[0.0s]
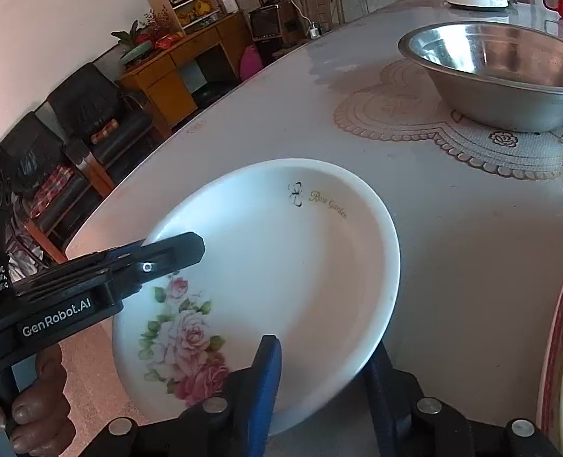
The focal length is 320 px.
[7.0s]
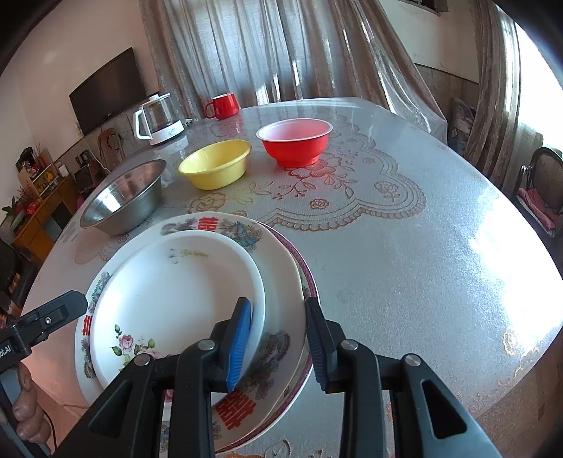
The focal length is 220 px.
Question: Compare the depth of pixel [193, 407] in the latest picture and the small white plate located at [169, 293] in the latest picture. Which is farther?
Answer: the small white plate located at [169, 293] in the latest picture

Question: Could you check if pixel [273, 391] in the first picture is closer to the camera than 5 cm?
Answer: no

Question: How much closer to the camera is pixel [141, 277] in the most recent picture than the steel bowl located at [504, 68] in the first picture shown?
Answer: 3.6 cm

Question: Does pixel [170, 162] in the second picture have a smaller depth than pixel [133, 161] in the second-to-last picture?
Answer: yes

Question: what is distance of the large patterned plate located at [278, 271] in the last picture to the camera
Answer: 13.7 cm

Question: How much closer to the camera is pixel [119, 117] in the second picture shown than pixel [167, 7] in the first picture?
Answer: 77.2 cm

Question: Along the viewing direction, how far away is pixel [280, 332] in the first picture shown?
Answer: 14.0 cm

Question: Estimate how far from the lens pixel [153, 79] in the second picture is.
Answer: 128.8 cm

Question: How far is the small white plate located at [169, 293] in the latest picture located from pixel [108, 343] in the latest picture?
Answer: 7.5 cm

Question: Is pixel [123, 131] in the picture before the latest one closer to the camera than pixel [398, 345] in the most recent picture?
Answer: no

